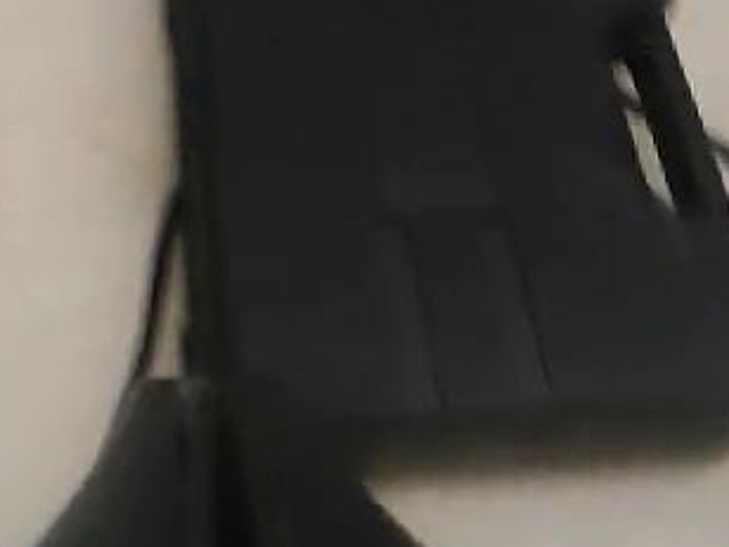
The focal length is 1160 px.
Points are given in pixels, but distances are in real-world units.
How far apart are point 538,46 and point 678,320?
0.399ft

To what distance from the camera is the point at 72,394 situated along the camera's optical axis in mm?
423

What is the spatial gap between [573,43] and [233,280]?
0.579 feet

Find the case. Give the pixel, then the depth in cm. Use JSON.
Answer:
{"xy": [448, 140], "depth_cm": 43.7}

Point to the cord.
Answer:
(162, 259)

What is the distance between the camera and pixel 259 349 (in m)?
0.381

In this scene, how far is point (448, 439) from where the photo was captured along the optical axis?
39.6 cm

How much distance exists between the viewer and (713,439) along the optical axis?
1.533ft

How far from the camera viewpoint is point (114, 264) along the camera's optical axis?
45.3 cm

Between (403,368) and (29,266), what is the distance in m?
0.157

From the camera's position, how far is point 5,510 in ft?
1.305

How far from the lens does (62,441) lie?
0.414m

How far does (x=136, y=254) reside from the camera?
0.457 metres

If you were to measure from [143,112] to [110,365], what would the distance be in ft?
0.393

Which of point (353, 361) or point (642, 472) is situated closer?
point (353, 361)

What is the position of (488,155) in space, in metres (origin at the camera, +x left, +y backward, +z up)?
(-0.045, -0.437, 0.044)

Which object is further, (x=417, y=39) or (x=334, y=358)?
(x=417, y=39)

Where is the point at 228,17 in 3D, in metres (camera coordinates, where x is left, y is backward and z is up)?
(0.052, -0.445, 0.099)
